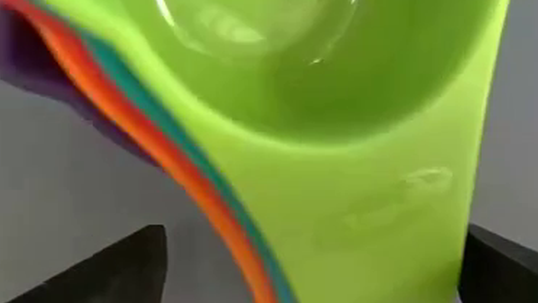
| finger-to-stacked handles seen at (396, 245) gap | 3.0 centimetres |
